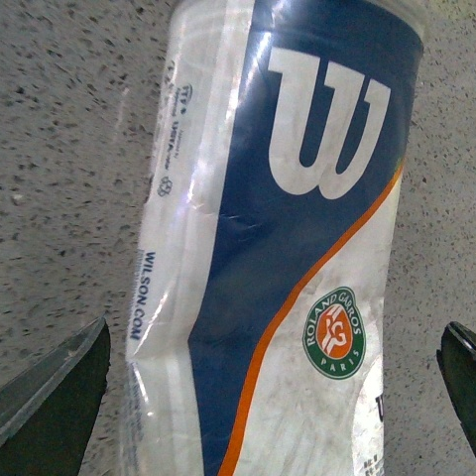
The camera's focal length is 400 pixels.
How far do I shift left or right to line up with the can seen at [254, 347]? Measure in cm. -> left 0.3
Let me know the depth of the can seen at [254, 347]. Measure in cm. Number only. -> 9.8
